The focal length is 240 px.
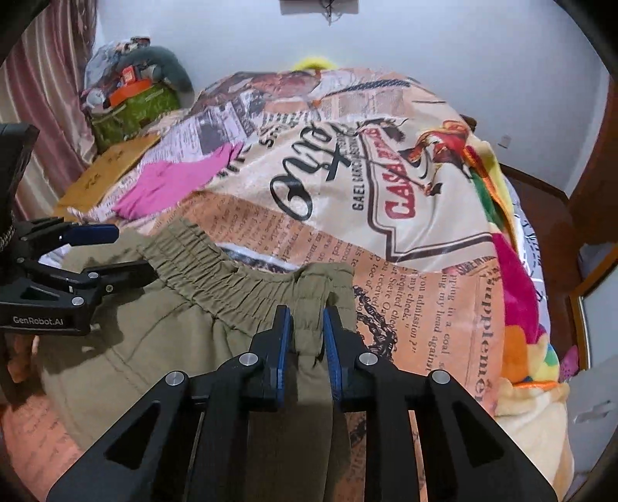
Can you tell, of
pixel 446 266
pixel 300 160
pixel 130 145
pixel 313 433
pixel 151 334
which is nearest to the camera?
pixel 313 433

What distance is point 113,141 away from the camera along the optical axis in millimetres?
1117

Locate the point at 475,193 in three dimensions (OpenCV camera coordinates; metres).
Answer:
(0.216, -0.078, 0.231)

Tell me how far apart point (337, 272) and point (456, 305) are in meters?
0.136

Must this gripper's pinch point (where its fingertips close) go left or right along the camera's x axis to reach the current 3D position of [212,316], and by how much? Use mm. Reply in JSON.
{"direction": "left", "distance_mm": 55}

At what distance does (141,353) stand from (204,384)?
0.081 m

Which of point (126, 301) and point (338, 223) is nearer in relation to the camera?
point (126, 301)

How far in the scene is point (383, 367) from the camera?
2.71 inches

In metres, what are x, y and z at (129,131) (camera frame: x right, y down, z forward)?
(-1.088, -0.792, 1.056)

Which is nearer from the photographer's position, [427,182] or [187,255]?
[187,255]

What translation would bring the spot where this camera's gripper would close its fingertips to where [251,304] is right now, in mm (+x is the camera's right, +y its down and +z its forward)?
(-32, -8, 10)

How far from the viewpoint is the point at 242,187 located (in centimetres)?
25.9

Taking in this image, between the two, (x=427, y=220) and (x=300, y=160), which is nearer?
(x=427, y=220)

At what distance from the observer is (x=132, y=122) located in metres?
1.003

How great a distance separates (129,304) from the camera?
13.1cm

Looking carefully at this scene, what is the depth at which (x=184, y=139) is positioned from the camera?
0.478 metres

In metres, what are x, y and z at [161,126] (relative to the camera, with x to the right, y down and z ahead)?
(-0.579, -0.535, 0.745)

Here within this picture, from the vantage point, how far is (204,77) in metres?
1.143

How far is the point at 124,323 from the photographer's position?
122 millimetres

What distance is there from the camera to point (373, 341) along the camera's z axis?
175 millimetres

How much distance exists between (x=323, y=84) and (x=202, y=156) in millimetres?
357

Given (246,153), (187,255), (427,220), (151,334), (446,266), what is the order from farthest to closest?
(246,153)
(427,220)
(446,266)
(187,255)
(151,334)

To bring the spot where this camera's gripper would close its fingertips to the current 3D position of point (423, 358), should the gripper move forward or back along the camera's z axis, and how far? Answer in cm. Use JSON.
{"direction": "forward", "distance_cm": 4.0}

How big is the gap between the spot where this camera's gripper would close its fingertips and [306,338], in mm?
14

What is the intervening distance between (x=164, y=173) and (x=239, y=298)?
0.417 metres

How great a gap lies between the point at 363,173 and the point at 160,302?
25.2 cm

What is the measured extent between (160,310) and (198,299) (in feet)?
0.094
